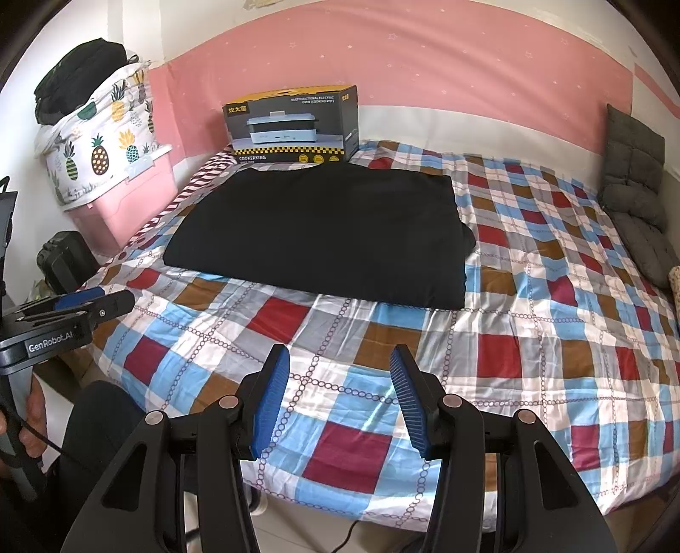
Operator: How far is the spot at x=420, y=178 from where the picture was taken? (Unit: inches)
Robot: 18.0 in.
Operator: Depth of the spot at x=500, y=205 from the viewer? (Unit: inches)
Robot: 22.6 in.
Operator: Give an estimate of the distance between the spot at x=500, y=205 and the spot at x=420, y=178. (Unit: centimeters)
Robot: 29.8 cm.
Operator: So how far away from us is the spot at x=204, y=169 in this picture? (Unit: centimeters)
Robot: 81.1 cm.
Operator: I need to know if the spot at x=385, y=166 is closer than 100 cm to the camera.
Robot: Yes.
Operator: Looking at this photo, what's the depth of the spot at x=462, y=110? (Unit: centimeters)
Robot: 66.1 cm.
